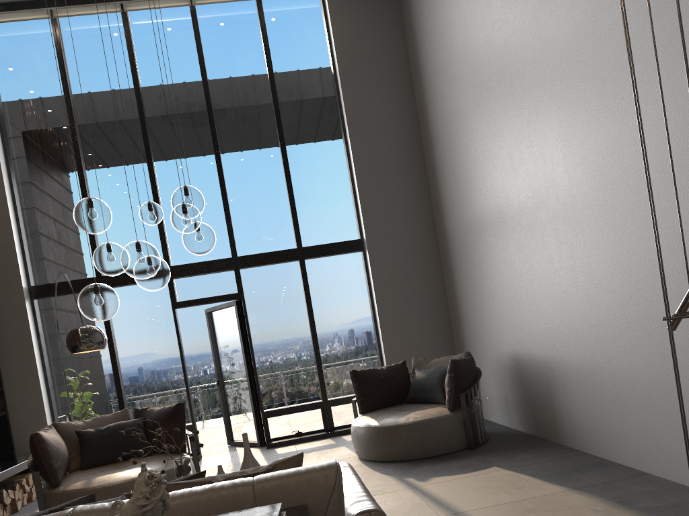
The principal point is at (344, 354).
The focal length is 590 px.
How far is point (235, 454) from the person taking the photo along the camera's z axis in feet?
24.7

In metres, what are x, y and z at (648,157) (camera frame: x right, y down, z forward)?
(1.83, -1.18, 3.54)

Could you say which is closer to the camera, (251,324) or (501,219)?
(501,219)

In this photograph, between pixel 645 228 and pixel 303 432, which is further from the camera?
pixel 303 432

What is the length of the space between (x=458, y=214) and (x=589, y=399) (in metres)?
3.04

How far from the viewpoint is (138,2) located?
7.42 meters

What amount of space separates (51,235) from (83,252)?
439 mm

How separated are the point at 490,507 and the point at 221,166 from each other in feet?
18.6

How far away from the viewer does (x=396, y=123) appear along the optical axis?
7728 mm

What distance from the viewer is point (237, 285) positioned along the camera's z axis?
7.65 metres

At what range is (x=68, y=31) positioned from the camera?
7.46 m

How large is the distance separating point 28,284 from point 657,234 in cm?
734

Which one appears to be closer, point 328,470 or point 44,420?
point 328,470

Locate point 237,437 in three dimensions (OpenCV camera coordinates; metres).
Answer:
(-1.49, 1.17, 8.25)

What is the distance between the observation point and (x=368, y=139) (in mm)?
7680

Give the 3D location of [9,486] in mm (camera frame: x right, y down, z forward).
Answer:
(-3624, 1435, 6376)

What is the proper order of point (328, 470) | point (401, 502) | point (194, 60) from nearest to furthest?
point (328, 470) < point (401, 502) < point (194, 60)

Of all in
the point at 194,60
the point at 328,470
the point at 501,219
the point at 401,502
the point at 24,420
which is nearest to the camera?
the point at 328,470

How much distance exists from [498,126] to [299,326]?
359 centimetres

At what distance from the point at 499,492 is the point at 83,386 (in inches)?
220

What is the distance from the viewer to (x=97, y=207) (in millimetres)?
3788

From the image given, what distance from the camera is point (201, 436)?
9.87 meters

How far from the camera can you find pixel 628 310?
13.0 ft
